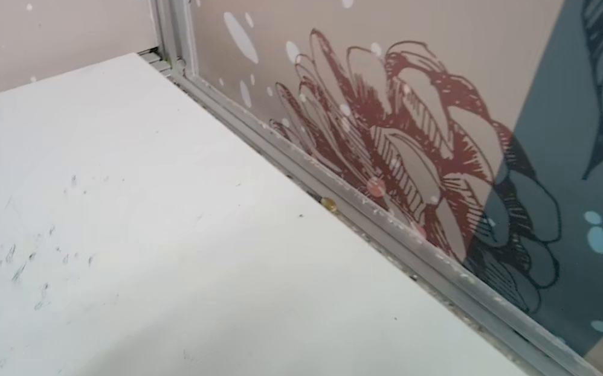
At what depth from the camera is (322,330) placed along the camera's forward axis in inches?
8.99

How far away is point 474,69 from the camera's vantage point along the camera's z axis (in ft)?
0.799

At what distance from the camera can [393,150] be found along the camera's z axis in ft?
1.050

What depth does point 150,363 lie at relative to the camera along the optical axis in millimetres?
204

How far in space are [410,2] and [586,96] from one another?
0.103 meters

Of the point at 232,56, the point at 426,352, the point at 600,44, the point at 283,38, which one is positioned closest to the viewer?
the point at 600,44

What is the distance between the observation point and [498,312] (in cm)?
29.6

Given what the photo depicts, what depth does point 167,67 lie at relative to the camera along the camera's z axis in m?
0.516

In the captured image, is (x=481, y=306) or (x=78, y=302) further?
(x=481, y=306)

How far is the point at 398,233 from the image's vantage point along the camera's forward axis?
0.345 m

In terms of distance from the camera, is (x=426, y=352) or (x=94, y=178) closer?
(x=426, y=352)

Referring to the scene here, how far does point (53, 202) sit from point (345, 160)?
24.3 cm

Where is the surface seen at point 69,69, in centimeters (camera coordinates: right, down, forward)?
(-28.5, -13.5, 46.7)

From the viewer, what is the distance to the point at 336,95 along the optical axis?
0.341 meters

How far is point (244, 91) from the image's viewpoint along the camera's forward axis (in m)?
0.459

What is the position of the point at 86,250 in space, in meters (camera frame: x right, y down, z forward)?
(-0.144, 0.039, 0.256)

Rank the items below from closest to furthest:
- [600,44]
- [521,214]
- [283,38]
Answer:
[600,44] < [521,214] < [283,38]

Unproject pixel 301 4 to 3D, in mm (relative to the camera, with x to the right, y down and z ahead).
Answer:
(-2, -136, 327)

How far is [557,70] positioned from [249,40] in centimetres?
27.7

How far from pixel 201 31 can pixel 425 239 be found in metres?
0.339

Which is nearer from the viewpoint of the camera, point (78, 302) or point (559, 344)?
point (78, 302)

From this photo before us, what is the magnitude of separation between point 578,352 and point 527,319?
0.100 feet

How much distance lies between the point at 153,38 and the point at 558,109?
0.467 metres
